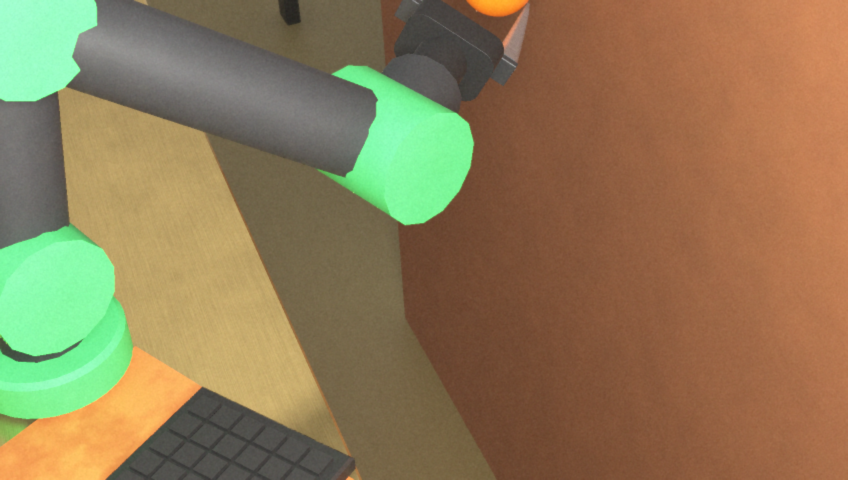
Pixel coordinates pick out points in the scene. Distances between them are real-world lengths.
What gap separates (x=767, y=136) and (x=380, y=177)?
27.6 cm

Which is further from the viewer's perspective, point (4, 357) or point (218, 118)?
point (4, 357)

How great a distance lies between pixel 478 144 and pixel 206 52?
0.720m

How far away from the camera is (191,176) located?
3.472 ft

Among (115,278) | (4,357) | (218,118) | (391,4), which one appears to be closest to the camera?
(218,118)

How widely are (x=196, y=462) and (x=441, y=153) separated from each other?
0.268 metres

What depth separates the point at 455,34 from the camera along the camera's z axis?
0.932 m

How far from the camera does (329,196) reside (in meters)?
2.349

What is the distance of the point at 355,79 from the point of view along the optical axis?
0.860 m

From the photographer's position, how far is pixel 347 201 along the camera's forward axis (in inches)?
91.89

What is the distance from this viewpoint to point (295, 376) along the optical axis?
860 mm

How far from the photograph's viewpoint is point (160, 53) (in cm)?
74.4

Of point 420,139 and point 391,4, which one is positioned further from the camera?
point 391,4

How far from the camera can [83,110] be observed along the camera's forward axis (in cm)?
115.1

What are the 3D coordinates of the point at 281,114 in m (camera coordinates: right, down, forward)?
(-0.094, -0.083, 0.792)

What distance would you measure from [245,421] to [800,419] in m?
0.418

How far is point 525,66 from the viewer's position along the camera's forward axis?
1243mm

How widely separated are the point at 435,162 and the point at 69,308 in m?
0.268

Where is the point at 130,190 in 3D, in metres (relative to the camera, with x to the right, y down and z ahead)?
(-0.255, -0.043, 1.046)

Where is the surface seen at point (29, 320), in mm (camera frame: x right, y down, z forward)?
(-258, 53, 786)

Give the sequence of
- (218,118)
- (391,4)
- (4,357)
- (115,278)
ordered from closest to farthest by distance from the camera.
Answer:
(218,118)
(4,357)
(115,278)
(391,4)

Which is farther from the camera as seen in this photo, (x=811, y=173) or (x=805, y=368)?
(x=805, y=368)

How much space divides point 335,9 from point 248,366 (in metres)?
2.177
